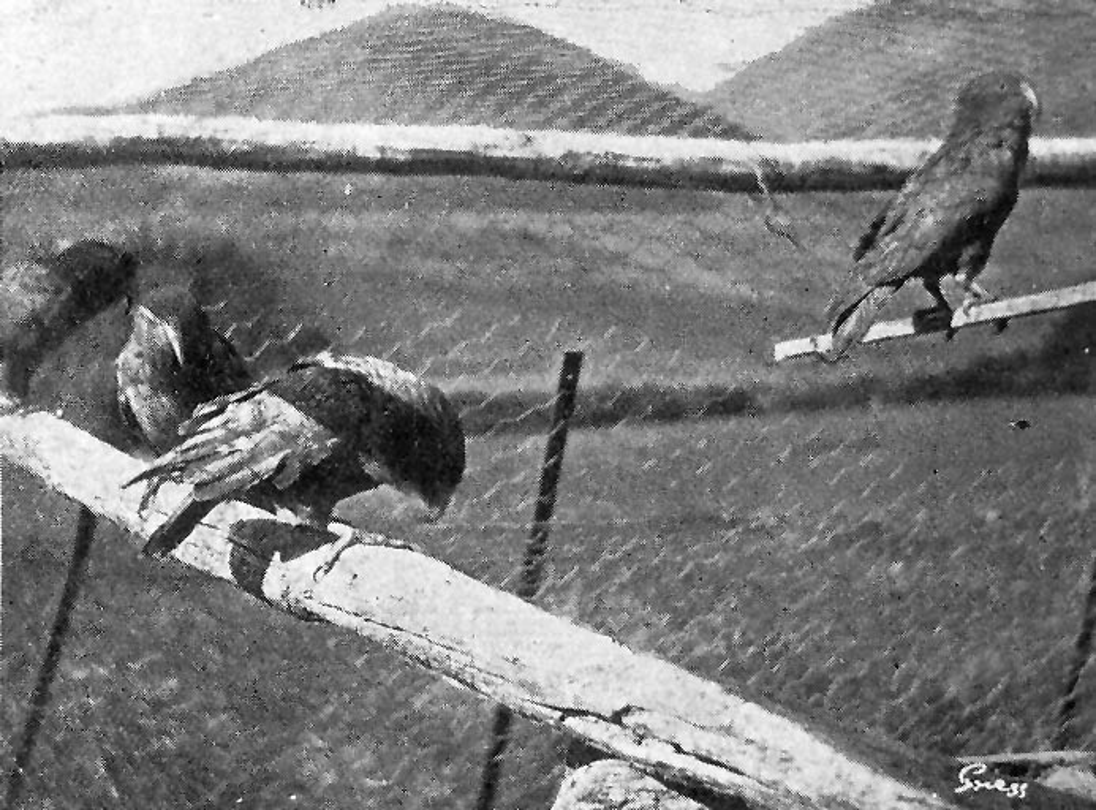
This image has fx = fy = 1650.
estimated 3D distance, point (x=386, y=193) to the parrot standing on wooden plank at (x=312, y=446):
32 centimetres
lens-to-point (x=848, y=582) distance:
198 centimetres
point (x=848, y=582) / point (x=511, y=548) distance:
41 centimetres
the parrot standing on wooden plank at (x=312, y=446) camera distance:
182 centimetres
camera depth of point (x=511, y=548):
196 centimetres
